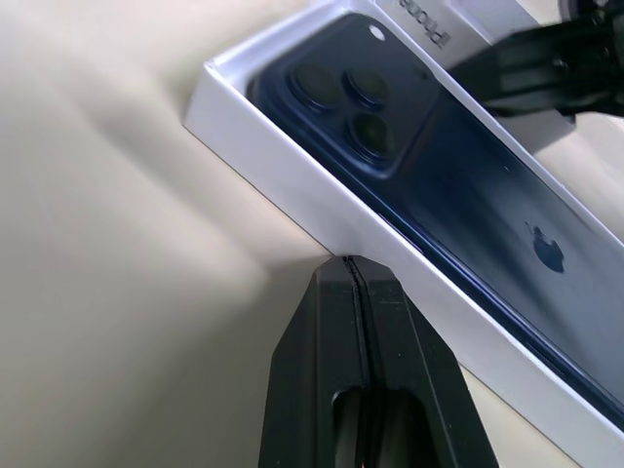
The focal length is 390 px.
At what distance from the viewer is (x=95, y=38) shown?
0.097 metres

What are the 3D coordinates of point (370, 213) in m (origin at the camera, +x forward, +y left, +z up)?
(0.089, -0.014, 0.005)

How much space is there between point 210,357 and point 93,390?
0.022 meters

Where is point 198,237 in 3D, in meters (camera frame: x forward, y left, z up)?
(0.089, 0.026, -0.001)

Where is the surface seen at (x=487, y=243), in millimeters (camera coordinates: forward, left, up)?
(103, -48, -2)

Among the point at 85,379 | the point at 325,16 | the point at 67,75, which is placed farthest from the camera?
the point at 325,16

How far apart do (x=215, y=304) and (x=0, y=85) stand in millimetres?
65

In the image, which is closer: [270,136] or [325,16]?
[270,136]

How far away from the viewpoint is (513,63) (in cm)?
14.8

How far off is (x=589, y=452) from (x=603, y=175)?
0.196 metres

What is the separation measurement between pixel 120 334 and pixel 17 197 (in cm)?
3.4

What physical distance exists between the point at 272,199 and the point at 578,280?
102 mm

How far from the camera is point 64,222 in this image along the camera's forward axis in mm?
77

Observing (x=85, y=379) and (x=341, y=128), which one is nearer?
(x=85, y=379)

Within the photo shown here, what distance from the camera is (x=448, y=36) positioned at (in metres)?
0.173

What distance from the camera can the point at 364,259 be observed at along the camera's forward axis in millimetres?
94

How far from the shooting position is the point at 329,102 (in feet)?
0.311

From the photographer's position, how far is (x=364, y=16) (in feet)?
0.429

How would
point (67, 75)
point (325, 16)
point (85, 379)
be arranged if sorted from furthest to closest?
point (325, 16)
point (67, 75)
point (85, 379)

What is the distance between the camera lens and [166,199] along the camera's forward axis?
8.9 cm

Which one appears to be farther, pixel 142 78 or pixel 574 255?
pixel 574 255

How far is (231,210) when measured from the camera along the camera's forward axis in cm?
9.6
